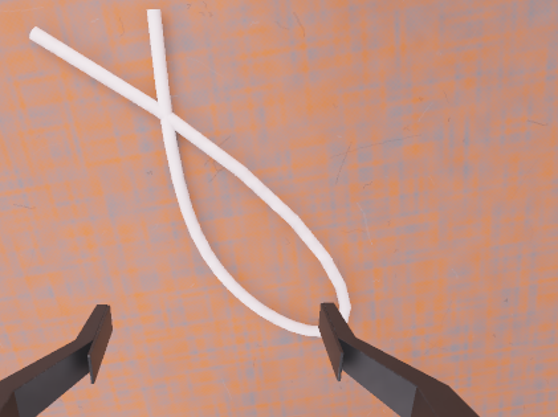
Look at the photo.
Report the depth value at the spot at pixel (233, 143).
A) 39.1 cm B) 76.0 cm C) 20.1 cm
C
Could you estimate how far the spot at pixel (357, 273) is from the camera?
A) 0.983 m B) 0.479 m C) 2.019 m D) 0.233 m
D
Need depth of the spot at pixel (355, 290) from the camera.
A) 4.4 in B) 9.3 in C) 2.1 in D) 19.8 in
B
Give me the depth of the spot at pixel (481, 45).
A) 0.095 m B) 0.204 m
B
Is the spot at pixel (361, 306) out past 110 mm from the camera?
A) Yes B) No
A
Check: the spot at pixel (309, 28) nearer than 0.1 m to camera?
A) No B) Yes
A
